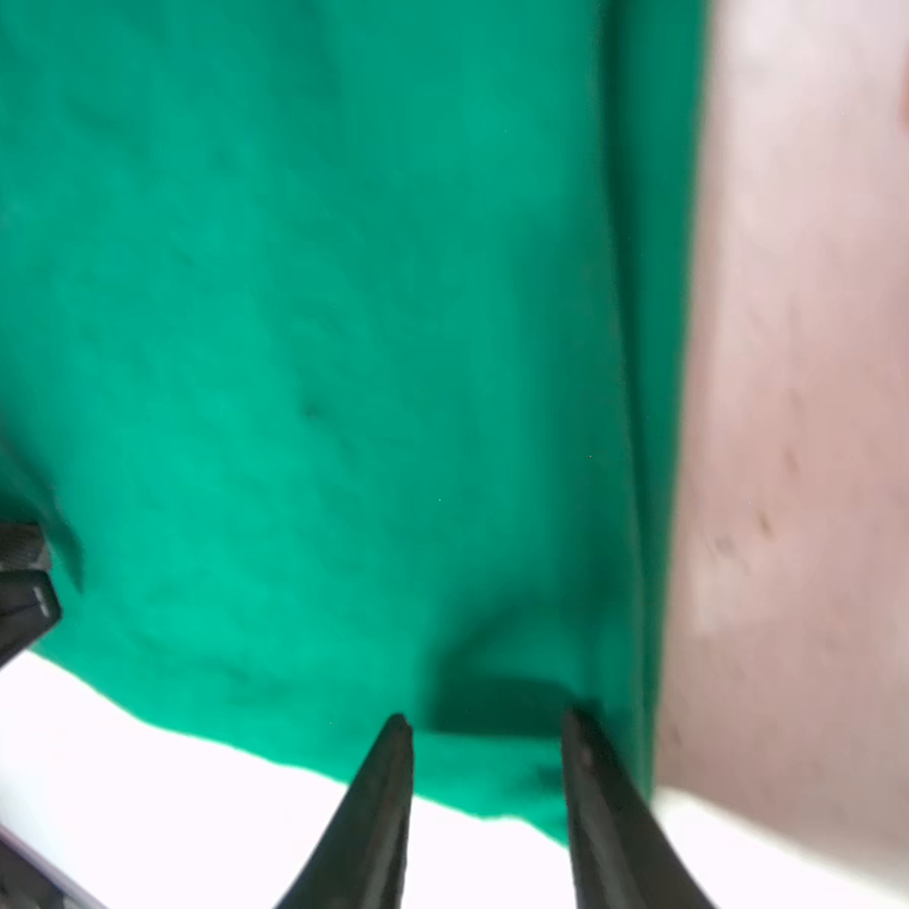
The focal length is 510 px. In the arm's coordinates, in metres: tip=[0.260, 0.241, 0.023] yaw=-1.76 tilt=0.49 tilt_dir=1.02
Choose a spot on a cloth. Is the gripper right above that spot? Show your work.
Cloth: pixel (255, 273)
Spot straight below the gripper: (501, 709)
Gap right in the picture ≈ -0.036 m
Gap up in the picture ≈ 0.077 m
Picture right, in the arm's axes = (cos(yaw), sin(yaw)) = (cos(-1.76), sin(-1.76)) = (-0.188, -0.982)
Picture up, in the arm's axes = (-sin(yaw), cos(yaw)) = (0.982, -0.188)
Move = gap right × picture right + gap up × picture up = -0.036 × (-0.188, -0.982) + 0.077 × (0.982, -0.188) = (0.082, 0.021) m
Goal = tip + move = (0.260, 0.241) + (0.082, 0.021) = (0.342, 0.262) m
Length of the move = √(0.082² + 0.021²) = 0.085 m
Lined up (within 0.02 m)? 0.085 ≥ 0.02, so no
